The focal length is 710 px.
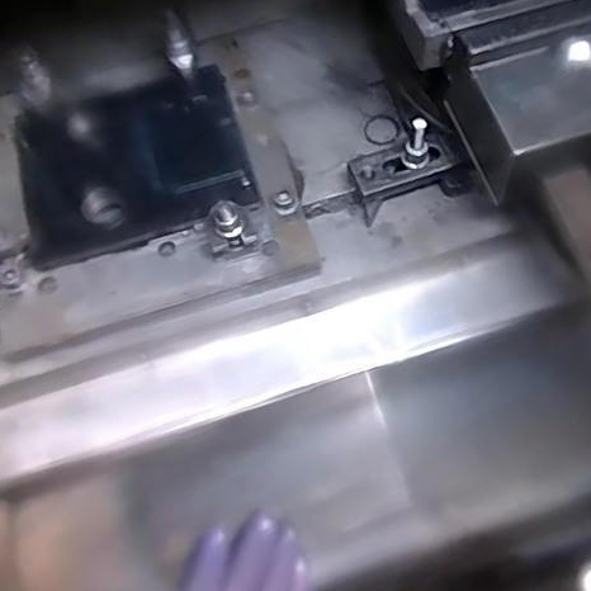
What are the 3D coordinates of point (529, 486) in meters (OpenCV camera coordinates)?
(0.347, 0.282, 1.050)

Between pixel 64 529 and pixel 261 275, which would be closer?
pixel 261 275

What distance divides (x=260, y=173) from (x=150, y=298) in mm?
186

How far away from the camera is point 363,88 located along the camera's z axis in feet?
2.916

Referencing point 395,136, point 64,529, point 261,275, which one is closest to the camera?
point 261,275

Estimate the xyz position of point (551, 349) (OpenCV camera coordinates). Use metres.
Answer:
(0.371, 0.078, 1.015)

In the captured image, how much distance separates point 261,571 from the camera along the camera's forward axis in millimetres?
464

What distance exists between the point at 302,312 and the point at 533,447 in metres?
0.461

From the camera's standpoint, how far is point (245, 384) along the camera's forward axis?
87.4cm

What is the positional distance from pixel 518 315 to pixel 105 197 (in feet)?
1.649

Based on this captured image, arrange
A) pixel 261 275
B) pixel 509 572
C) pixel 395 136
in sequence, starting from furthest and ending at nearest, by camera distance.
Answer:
pixel 509 572, pixel 395 136, pixel 261 275

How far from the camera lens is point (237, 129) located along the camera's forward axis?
32.39 inches

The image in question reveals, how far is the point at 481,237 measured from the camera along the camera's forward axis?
79.1 cm

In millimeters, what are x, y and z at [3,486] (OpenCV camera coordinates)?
(-336, 219, 858)

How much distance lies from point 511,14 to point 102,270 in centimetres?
50.0

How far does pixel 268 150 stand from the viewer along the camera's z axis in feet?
2.721

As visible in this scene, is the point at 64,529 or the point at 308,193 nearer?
the point at 308,193

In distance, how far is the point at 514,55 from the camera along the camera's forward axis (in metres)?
0.648

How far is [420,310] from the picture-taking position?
0.852 metres

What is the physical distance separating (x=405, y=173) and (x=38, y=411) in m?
0.501

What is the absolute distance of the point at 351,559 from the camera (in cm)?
107.1

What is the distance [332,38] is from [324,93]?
10.8cm

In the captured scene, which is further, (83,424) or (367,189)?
(83,424)
